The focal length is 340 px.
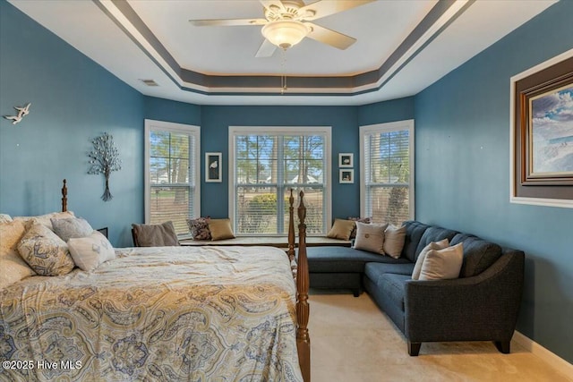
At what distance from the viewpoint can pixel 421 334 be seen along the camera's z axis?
271 cm

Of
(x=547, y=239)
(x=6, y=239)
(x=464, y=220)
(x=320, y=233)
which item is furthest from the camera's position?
(x=320, y=233)

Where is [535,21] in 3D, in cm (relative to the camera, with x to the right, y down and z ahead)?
(197, -134, 269)

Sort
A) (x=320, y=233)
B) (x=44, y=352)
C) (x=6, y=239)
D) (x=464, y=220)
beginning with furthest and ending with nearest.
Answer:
(x=320, y=233)
(x=464, y=220)
(x=6, y=239)
(x=44, y=352)

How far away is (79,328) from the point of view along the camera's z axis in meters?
1.82

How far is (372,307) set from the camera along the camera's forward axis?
3.83 metres

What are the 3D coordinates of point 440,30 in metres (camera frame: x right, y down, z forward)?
(1.34, -1.39, 2.95)

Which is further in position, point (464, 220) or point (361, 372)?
point (464, 220)

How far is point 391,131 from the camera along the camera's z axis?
208 inches

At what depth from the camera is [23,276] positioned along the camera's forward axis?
2.10 m

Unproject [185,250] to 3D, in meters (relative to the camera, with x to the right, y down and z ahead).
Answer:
(-0.94, 0.55, 3.17)

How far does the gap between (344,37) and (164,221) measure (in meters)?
3.85

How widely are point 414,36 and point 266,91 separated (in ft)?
7.37

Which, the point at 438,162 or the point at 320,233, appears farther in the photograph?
the point at 320,233

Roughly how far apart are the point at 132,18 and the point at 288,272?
8.46 ft

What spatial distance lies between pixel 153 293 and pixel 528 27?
344 centimetres

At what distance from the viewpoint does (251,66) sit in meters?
4.59

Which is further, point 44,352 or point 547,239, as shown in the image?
point 547,239

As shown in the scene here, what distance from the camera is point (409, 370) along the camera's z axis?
8.23 ft

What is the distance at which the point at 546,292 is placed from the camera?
8.70 ft

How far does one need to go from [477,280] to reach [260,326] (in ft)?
6.23

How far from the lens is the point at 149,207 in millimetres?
5027

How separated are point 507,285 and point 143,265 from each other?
285 centimetres
